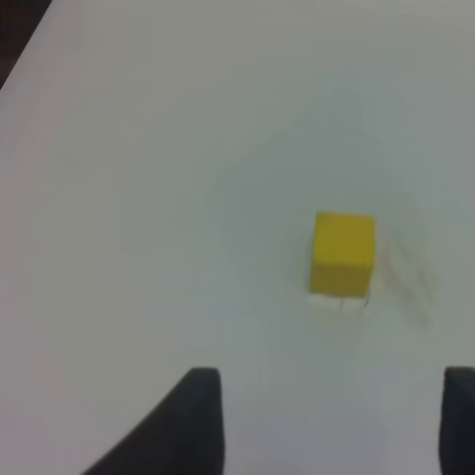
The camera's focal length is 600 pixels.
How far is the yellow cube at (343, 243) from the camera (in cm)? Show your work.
True size ~ 5.4 cm
Edge pixels: (340, 295), (346, 214)
Size in the image = sqrt((346 - 340)**2 + (295 - 214)**2) = 81 px
Depth = focal length * true size / size in the image = 600 * 5.4 / 81 = 40.0 cm
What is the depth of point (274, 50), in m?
0.537
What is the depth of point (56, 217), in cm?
42.4
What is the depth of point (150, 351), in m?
0.373
